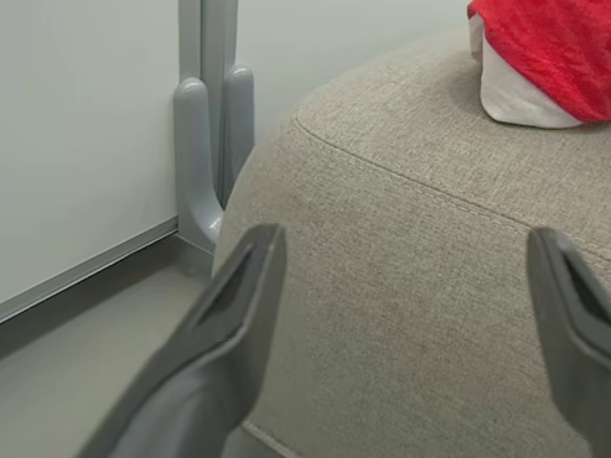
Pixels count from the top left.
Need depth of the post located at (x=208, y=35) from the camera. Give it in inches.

24.5 in

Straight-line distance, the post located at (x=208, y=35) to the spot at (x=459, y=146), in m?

0.388 m

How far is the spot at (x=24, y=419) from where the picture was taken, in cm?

54.9 cm

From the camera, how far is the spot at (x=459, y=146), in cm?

31.4 cm

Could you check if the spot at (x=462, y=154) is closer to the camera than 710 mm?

yes

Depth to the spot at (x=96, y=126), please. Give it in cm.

55.7 cm

